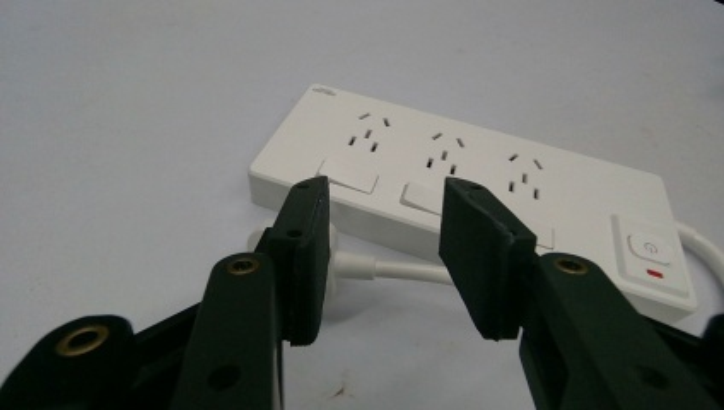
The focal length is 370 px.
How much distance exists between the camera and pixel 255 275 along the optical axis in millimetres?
70

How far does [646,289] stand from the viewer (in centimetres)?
15.8

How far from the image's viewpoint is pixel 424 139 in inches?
8.17

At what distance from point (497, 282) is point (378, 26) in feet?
1.02

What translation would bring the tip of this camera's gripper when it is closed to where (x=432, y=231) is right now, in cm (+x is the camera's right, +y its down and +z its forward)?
(2.3, 0.6, 5.8)

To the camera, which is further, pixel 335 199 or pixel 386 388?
pixel 335 199

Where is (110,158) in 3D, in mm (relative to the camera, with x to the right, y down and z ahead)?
(-146, -27, 214)

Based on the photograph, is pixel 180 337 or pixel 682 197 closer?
pixel 180 337

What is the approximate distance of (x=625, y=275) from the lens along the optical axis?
0.523 feet

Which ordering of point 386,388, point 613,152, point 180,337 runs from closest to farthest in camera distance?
1. point 180,337
2. point 386,388
3. point 613,152

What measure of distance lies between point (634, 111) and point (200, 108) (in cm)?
32.0

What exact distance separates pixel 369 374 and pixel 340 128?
12.7 centimetres

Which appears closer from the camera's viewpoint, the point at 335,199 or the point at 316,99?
the point at 335,199

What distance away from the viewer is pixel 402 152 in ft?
0.66

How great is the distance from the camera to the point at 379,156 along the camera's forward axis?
0.20 m

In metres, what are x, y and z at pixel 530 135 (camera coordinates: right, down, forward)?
(0.117, -0.047, 0.254)

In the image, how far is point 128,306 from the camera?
16.1cm

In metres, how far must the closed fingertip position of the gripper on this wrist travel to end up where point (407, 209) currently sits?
0.06

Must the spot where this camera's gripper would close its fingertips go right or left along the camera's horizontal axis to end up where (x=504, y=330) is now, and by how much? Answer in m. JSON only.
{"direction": "right", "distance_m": 0.022}

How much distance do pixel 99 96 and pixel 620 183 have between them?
1.069 ft

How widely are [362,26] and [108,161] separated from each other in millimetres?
235

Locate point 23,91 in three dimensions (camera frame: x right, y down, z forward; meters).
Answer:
(-0.225, -0.075, 0.245)

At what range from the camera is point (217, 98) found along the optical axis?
25.5 cm

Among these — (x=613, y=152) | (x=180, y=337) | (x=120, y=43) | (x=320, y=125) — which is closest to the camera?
(x=180, y=337)

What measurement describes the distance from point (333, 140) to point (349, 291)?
0.08 metres

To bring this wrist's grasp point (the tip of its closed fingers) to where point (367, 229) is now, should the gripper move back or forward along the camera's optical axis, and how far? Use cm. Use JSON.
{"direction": "forward", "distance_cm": 7.2}

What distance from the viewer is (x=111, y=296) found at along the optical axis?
163mm
